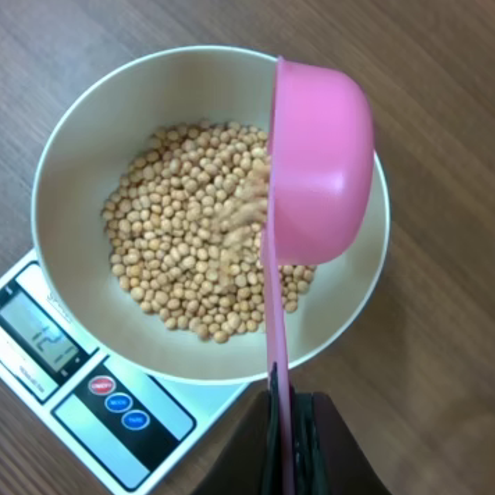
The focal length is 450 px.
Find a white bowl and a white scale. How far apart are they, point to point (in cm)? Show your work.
White bowl: pixel (188, 84), depth: about 24.5 cm
White scale: pixel (128, 417), depth: about 26.3 cm
Offset in the image plane: about 19.3 cm
Depth offset = 26.3 - 24.5 = 1.8 cm
Total distance = sqrt(offset in the image plane^2 + depth offset^2) = sqrt(19.3^2 + 1.8^2) = 19.4 cm
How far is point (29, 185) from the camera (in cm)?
30.2
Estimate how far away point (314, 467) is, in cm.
6.4
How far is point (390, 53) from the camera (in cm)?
37.1
